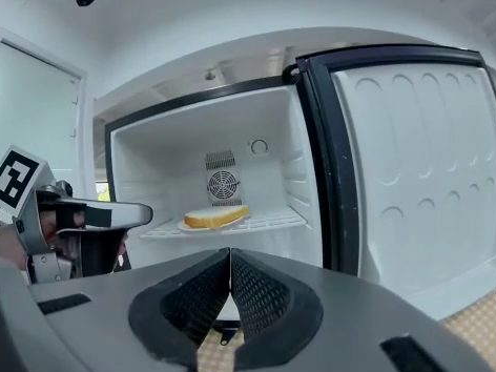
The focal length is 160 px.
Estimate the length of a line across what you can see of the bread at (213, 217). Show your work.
Physical span ≈ 13.5 cm
Endpoints: (184, 220), (246, 215)
Apparent span = √((246 - 184)² + (220 - 215)²) = 62 px
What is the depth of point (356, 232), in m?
0.16
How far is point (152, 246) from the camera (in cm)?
35.4
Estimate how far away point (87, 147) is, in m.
1.12
